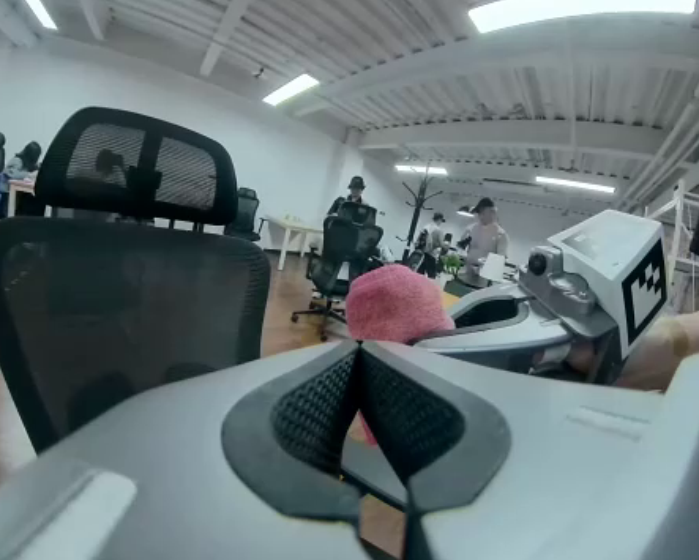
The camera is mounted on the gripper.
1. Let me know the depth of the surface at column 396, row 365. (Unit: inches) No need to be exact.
4
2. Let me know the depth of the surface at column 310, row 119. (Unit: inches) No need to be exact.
139
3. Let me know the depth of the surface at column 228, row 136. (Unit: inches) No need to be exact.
116
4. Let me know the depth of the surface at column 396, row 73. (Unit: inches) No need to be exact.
71
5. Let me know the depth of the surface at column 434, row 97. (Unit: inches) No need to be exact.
91
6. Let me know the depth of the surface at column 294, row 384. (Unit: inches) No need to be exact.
3
